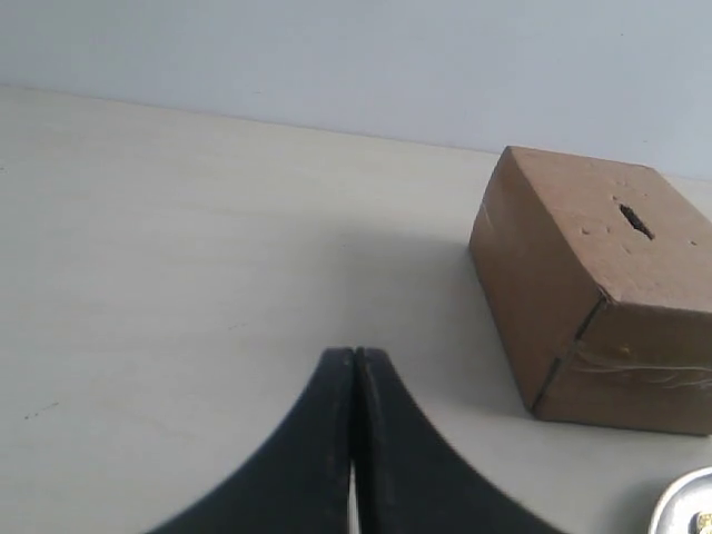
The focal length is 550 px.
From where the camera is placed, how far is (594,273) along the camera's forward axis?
311 millimetres

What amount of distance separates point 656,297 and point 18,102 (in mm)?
624

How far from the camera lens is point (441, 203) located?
57.2 centimetres

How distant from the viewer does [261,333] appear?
14.64 inches

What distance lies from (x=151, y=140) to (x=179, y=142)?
2.7 cm

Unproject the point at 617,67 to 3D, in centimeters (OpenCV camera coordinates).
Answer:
(31.1, -20.6, 65.2)

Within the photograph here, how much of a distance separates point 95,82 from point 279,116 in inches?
8.21

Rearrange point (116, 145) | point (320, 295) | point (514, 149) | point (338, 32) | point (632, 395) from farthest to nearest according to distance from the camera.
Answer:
1. point (338, 32)
2. point (116, 145)
3. point (514, 149)
4. point (320, 295)
5. point (632, 395)

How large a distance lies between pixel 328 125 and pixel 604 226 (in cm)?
39.1

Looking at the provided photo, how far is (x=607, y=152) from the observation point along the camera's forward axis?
721 millimetres

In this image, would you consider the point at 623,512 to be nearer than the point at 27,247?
Yes

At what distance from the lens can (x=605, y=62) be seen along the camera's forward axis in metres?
0.65

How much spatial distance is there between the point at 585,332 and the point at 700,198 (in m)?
0.51

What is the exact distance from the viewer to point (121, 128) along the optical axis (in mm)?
583

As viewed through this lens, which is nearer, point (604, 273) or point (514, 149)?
point (604, 273)

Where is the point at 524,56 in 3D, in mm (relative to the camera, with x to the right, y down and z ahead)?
(197, -215, 637)

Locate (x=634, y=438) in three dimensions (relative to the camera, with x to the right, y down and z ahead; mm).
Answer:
(180, 126, 354)

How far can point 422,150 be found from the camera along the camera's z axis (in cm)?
67.4

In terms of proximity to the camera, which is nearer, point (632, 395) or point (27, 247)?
point (632, 395)

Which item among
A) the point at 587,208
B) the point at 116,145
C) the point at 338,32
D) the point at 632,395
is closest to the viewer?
the point at 632,395

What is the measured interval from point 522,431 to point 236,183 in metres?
0.34

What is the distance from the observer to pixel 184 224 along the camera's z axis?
1.512ft

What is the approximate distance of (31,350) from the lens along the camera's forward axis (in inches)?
12.93
